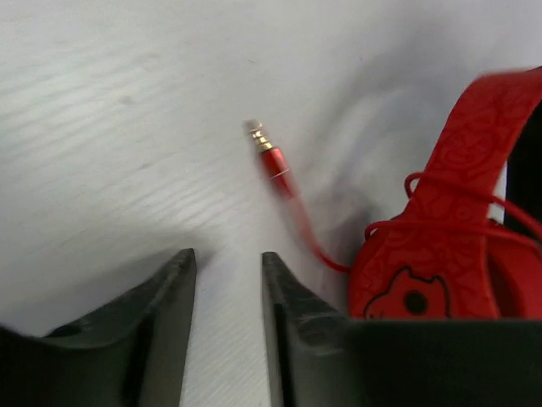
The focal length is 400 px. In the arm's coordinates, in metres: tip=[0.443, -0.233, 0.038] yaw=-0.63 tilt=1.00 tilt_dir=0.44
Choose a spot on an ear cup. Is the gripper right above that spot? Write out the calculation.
Ear cup: at (422, 286)
Spot straight below the gripper: (207, 255)
Error right in the image ≈ 0.067 m
Error up in the image ≈ -0.012 m
Image right, in the arm's axes = (cos(yaw), sin(yaw)) = (cos(-0.63), sin(-0.63)) = (0.808, -0.589)
Image up, in the arm's axes = (-sin(yaw), cos(yaw)) = (0.589, 0.808)
Move = error right × image right + error up × image up = 0.067 × (0.808, -0.589) + (-0.012) × (0.589, 0.808) = (0.047, -0.049) m
Target = tip + move = (0.443, -0.233) + (0.047, -0.049) = (0.490, -0.282) m
Distance to move = √(0.047² + (-0.049)²) = 0.068 m
Lined up (within 0.02 m)? 0.068 ≥ 0.02, so no
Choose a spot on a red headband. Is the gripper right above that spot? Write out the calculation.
Red headband: at (489, 132)
Spot straight below the gripper: (207, 255)
Error right in the image ≈ 0.089 m
Error up in the image ≈ 0.049 m
Image right, in the arm's axes = (cos(yaw), sin(yaw)) = (cos(-0.63), sin(-0.63)) = (0.808, -0.589)
Image up, in the arm's axes = (-sin(yaw), cos(yaw)) = (0.589, 0.808)
Move = error right × image right + error up × image up = 0.089 × (0.808, -0.589) + 0.049 × (0.589, 0.808) = (0.101, -0.013) m
Target = tip + move = (0.443, -0.233) + (0.101, -0.013) = (0.544, -0.246) m
Distance to move = √(0.101² + (-0.013)²) = 0.102 m
Lined up (within 0.02 m)? 0.102 ≥ 0.02, so no
